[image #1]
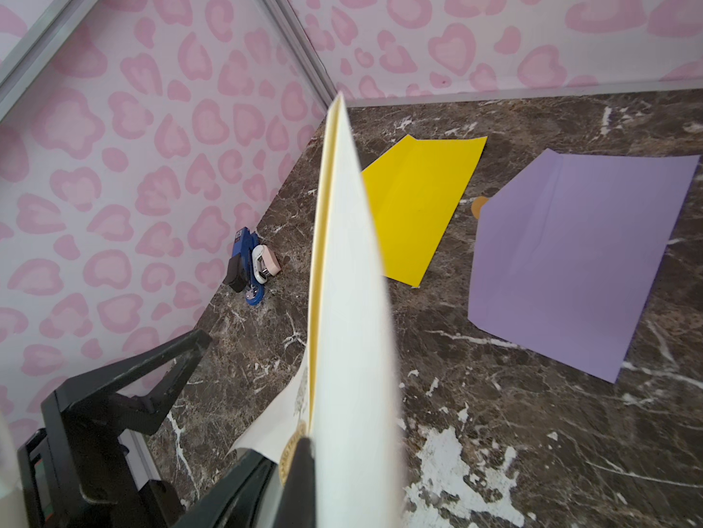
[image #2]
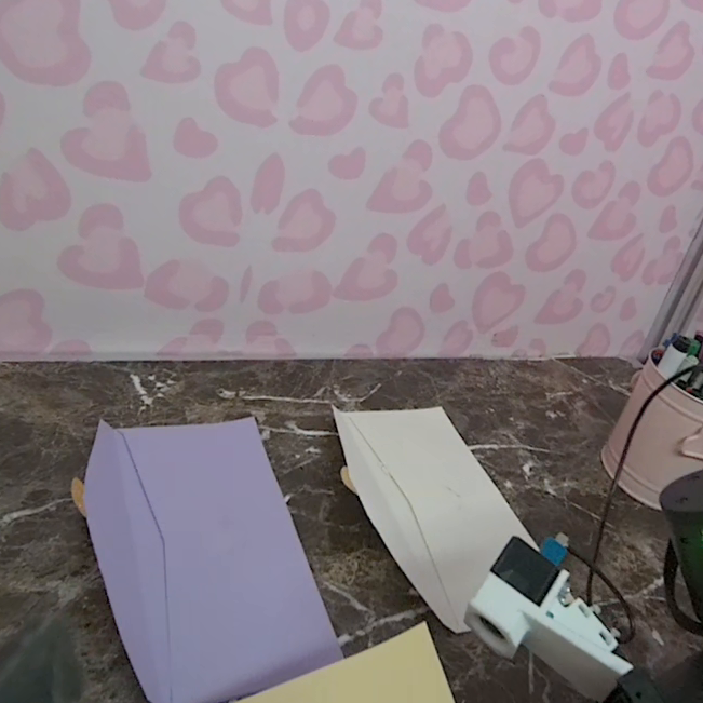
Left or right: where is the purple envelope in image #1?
right

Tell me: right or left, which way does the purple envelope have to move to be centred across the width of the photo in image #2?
right

